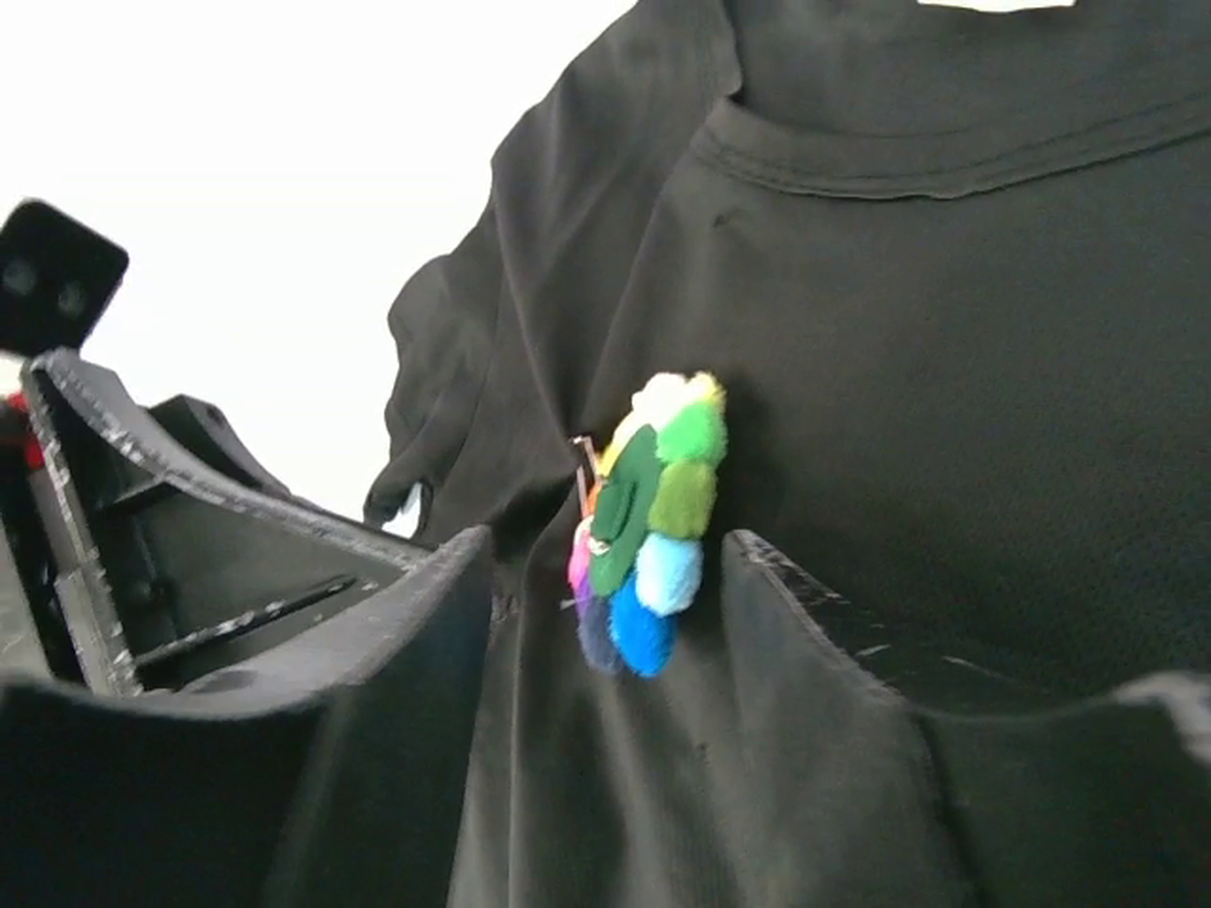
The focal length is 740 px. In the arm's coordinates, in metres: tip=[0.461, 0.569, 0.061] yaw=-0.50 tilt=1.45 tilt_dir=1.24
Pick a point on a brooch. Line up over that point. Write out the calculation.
Brooch: at (649, 500)
Spot straight below the gripper: (645, 551)
Gap right in the picture ≈ 0.002 m
Gap up in the picture ≈ 0.010 m
Picture right, in the arm's axes = (cos(yaw), sin(yaw)) = (cos(-0.50), sin(-0.50)) = (0.878, -0.479)
Picture up, in the arm's axes = (-sin(yaw), cos(yaw)) = (0.479, 0.878)
Move = gap right · picture right + gap up · picture up = 0.002 · (0.878, -0.479) + 0.010 · (0.479, 0.878) = (0.007, 0.008) m
Target = tip + move = (0.461, 0.569) + (0.007, 0.008) = (0.468, 0.577) m
Length of the move = √(0.007² + 0.008²) = 0.011 m
Lined up before moving (within 0.02 m)? 0.011 < 0.02, so yes
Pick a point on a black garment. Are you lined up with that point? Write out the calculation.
Black garment: at (918, 222)
Spot straight below the gripper: (645, 551)
Gap right in the picture ≈ 0.063 m
Gap up in the picture ≈ 0.053 m
Picture right, in the arm's axes = (cos(yaw), sin(yaw)) = (cos(-0.50), sin(-0.50)) = (0.878, -0.479)
Picture up, in the arm's axes = (-sin(yaw), cos(yaw)) = (0.479, 0.878)
Move = gap right · picture right + gap up · picture up = 0.063 · (0.878, -0.479) + 0.053 · (0.479, 0.878) = (0.081, 0.016) m
Target = tip + move = (0.461, 0.569) + (0.081, 0.016) = (0.542, 0.585) m
Length of the move = √(0.081² + 0.016²) = 0.083 m
Lined up (within 0.02 m)? 0.083 ≥ 0.02, so no
